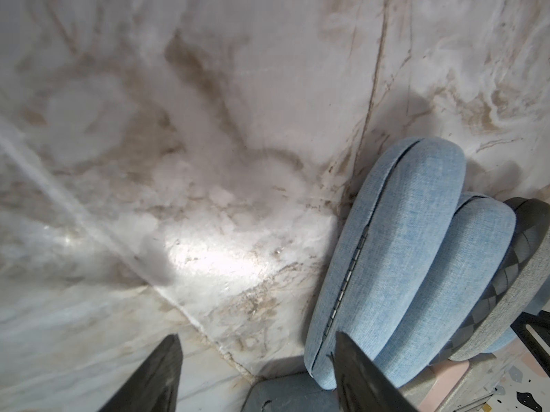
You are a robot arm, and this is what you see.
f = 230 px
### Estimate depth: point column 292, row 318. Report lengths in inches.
Depth: 6.1 inches.

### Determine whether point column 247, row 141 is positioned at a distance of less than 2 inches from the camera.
no

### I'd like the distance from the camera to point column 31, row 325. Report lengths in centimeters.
8.5 centimeters, roughly.

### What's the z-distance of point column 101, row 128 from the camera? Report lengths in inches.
Around 2.9 inches.

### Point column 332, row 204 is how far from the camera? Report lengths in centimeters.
Somewhere near 13.2 centimeters.

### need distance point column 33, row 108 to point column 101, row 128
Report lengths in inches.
They're about 0.7 inches apart.

